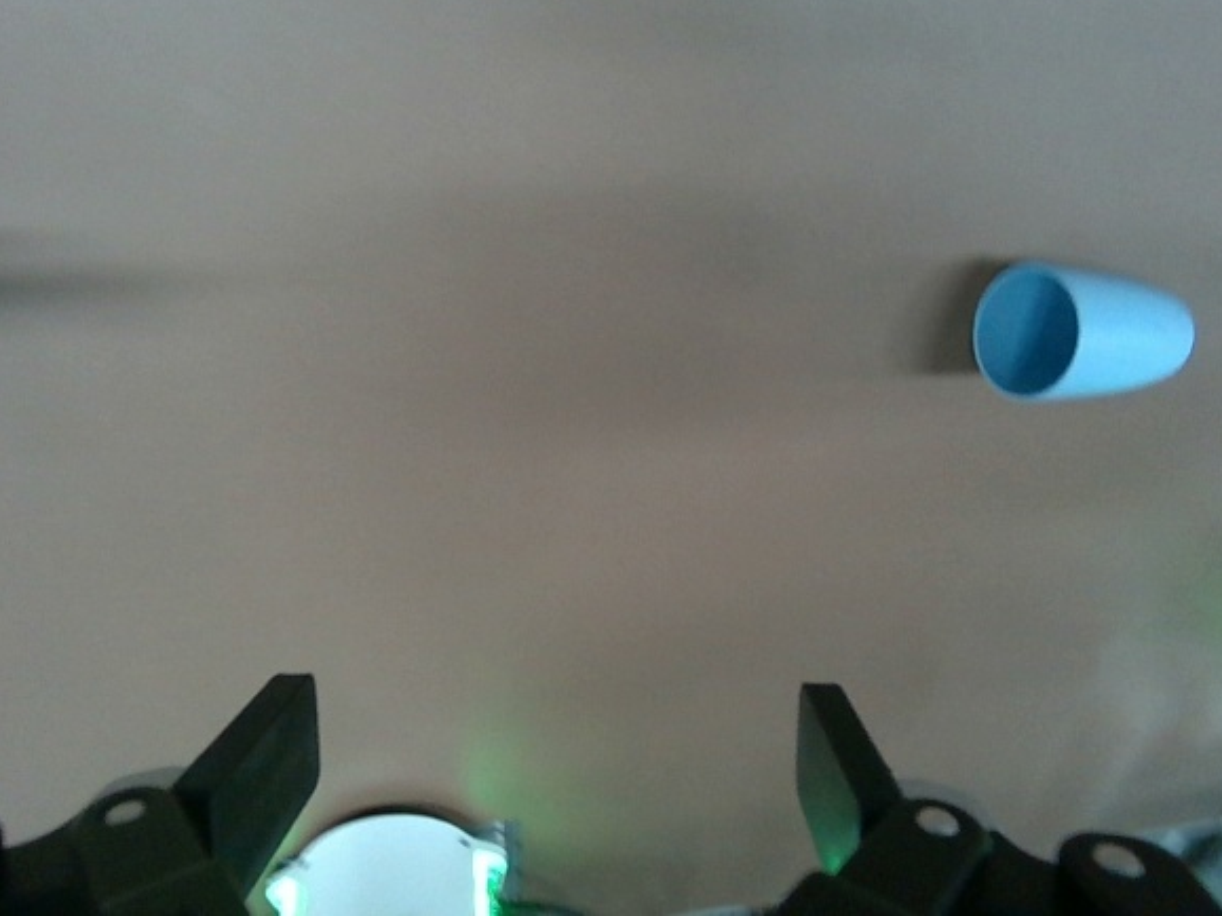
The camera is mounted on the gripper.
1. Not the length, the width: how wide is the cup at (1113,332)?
My estimate is 2.9 in.
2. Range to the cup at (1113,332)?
The depth is 17.8 in.
